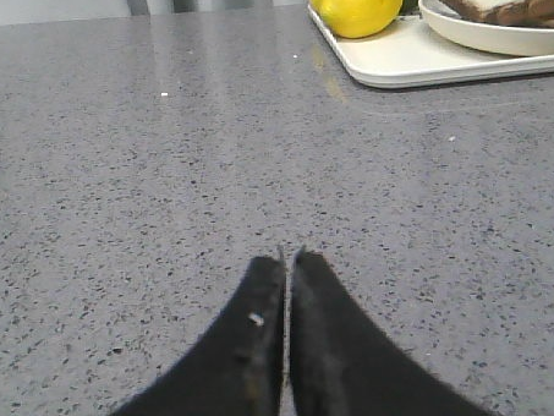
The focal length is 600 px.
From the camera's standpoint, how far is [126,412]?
0.225ft

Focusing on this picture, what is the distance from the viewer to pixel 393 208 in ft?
0.905

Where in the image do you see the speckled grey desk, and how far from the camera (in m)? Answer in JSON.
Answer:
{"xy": [136, 168], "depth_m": 0.336}

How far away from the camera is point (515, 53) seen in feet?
1.425

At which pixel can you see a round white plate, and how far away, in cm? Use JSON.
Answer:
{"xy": [541, 33], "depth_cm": 40.7}

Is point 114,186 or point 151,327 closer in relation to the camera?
point 151,327

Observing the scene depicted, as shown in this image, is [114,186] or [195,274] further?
[114,186]

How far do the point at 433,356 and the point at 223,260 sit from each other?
0.095 metres

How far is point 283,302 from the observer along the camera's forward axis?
108 mm

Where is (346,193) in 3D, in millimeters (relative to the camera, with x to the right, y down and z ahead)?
(34, -7, 292)

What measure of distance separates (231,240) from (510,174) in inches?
5.54

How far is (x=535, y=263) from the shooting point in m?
0.235

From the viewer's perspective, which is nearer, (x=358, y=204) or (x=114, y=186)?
(x=358, y=204)

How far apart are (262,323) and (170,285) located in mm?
156

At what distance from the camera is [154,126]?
38.6 centimetres

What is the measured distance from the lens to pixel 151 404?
0.070 m

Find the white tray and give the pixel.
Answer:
(431, 66)

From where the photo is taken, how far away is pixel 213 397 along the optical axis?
0.237 feet

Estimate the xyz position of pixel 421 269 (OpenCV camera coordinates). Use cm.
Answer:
(5.6, 2.4, 23.7)

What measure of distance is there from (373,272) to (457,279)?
0.032 m
